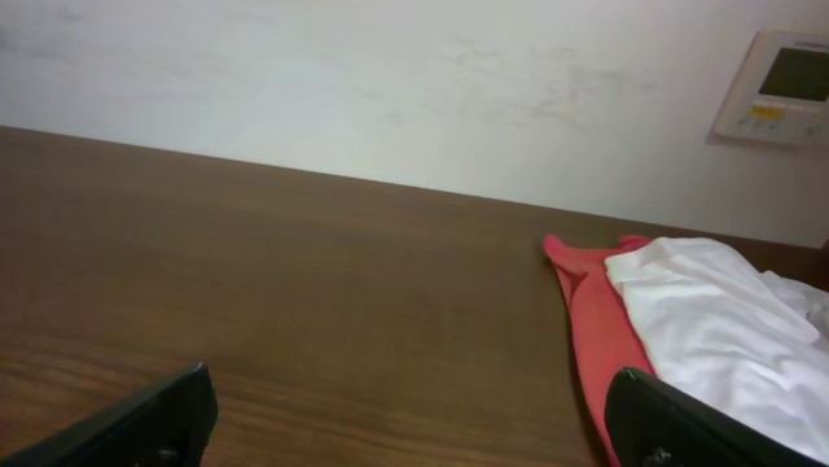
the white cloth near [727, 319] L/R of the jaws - Right
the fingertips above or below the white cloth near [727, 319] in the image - Below
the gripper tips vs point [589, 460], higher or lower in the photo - Higher
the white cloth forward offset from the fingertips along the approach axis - 248 millimeters
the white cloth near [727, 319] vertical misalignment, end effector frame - 163 millimeters down
